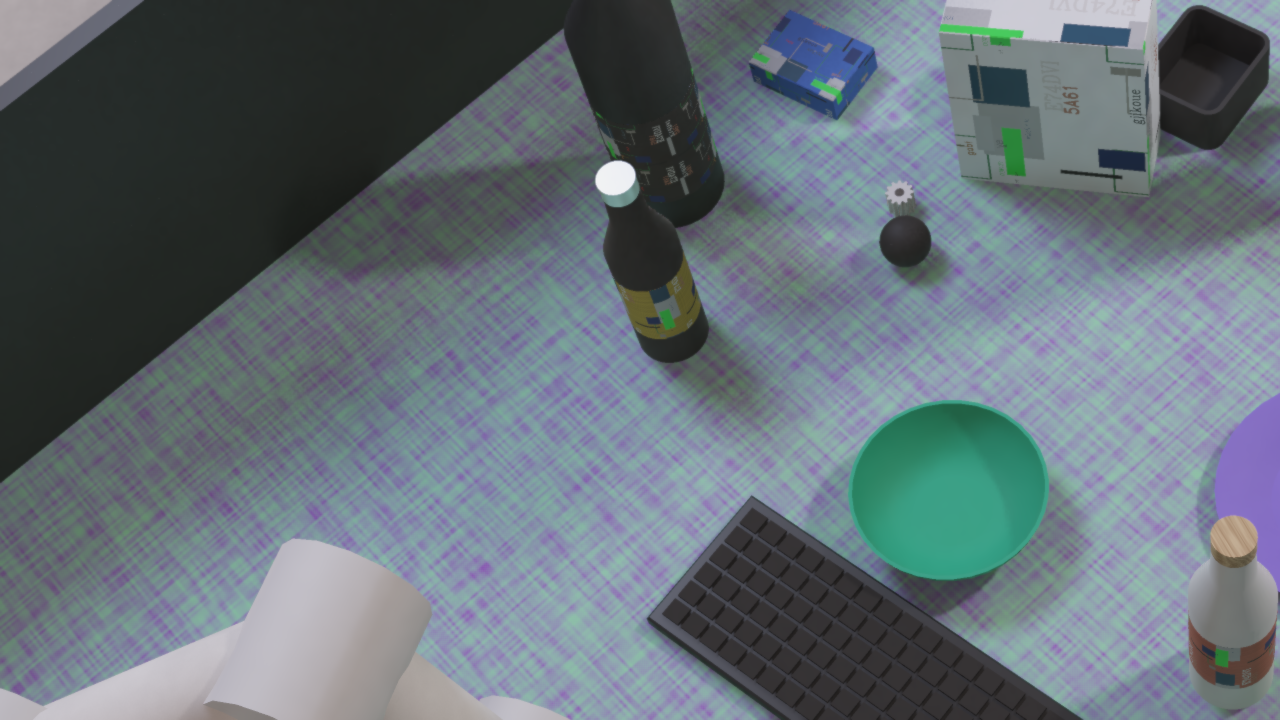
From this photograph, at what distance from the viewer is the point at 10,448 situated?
2044 millimetres

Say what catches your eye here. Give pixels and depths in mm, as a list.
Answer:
- bottle (1232, 619): 1621 mm
- bin (1209, 75): 2017 mm

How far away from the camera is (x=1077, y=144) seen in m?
1.932

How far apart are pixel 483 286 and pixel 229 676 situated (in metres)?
0.687

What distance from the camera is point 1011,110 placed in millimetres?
1914

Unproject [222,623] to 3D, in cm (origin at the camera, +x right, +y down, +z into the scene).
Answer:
(-33.9, 21.4, 195.2)

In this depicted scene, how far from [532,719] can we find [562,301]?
537mm

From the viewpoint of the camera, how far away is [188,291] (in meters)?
2.070

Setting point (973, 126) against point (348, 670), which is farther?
point (973, 126)

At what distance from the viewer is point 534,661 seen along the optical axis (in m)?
1.879

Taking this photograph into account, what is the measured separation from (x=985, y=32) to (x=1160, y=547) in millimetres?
413

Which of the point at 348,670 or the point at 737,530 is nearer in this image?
the point at 348,670

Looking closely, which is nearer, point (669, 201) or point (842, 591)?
point (842, 591)

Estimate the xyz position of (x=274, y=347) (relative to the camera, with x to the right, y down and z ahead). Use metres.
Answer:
(-0.315, -0.011, 2.076)

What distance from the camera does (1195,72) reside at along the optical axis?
2.021 meters

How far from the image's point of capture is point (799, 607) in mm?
1838

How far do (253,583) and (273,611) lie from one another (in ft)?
1.738

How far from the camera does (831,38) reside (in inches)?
81.94
